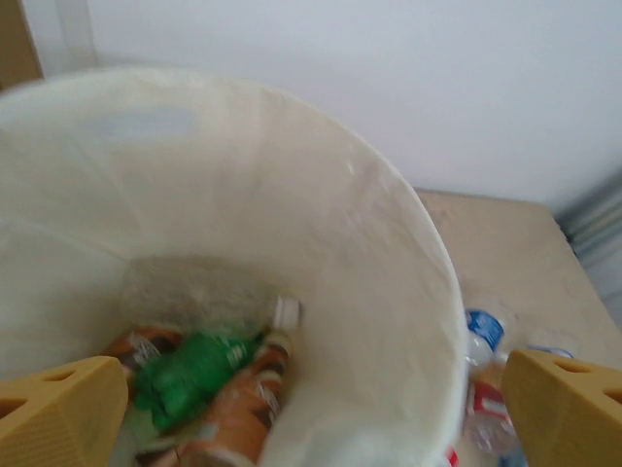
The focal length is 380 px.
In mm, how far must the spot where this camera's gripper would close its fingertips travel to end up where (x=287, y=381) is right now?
311

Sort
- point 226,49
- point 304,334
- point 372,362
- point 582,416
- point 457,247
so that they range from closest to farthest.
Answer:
point 582,416 → point 372,362 → point 304,334 → point 226,49 → point 457,247

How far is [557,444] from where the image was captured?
73 millimetres

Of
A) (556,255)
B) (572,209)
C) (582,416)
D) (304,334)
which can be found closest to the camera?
(582,416)

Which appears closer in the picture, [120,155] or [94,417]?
[94,417]

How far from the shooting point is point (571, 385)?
6.9 cm

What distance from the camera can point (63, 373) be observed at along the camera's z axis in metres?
0.083

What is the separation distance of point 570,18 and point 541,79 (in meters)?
0.086

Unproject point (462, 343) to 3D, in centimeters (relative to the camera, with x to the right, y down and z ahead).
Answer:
(7.6, 5.5, 18.4)

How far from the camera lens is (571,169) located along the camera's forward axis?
2.366 feet

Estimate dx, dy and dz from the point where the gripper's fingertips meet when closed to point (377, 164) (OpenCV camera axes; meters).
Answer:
(0.045, -0.078, 0.155)

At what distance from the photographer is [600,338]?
63.5 cm

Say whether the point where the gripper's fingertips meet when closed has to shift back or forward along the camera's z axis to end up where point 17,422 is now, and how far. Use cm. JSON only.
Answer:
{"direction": "back", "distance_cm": 3.0}

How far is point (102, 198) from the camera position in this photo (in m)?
0.274

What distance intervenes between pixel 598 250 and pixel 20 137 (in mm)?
943

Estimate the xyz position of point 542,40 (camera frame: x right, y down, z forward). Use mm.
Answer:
(308, -249, 489)

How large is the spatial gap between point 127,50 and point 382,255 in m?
0.401

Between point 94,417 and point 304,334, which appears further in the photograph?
point 304,334

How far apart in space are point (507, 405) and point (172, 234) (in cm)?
31.0

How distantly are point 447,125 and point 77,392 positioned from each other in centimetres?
61.8

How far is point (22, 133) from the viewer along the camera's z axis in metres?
0.196

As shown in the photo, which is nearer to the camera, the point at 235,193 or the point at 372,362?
the point at 372,362

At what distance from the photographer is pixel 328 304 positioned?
12.72 inches

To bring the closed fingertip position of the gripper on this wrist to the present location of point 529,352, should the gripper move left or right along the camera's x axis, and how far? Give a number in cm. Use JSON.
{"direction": "right", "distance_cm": 4.9}

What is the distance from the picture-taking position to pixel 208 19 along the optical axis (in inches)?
16.86

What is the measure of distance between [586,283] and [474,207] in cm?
24.8

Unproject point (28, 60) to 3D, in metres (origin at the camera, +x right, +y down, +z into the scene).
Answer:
(-0.325, -0.198, 0.437)
